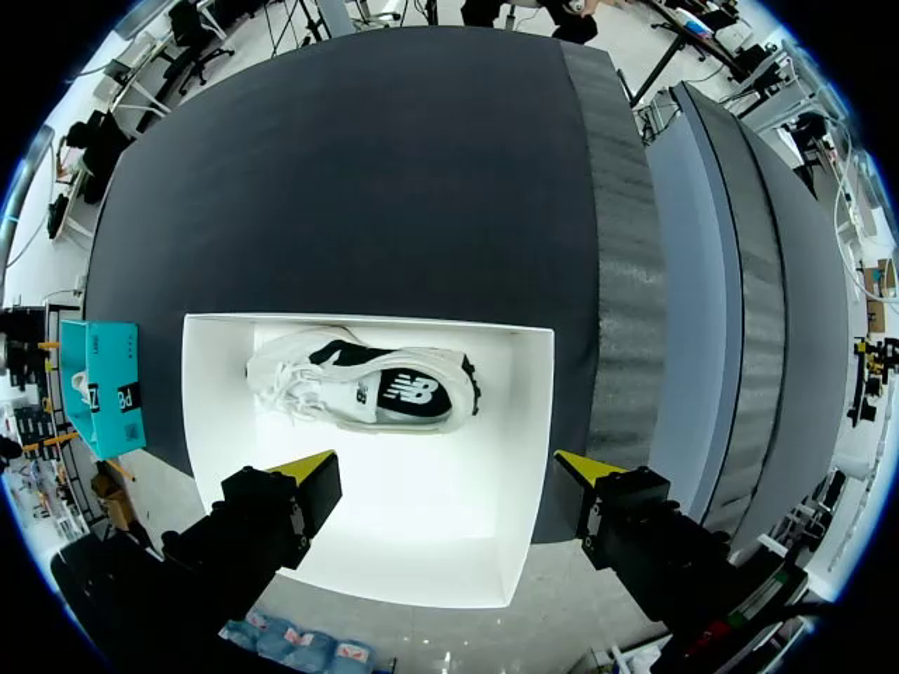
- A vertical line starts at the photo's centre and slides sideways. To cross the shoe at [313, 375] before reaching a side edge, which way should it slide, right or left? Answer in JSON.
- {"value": "left"}
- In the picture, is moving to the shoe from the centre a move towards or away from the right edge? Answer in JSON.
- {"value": "away from"}
